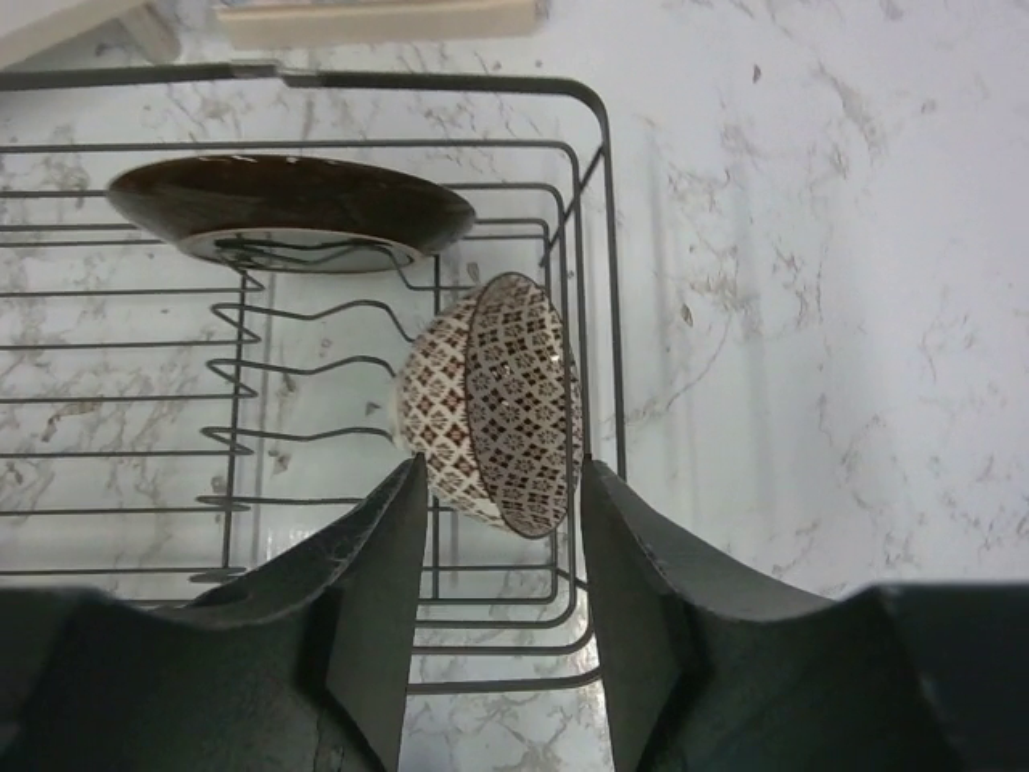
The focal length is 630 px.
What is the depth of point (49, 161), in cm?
39.2
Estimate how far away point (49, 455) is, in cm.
35.2
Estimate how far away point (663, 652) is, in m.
0.07
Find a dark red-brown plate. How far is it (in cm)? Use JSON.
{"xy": [266, 213], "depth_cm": 24.1}
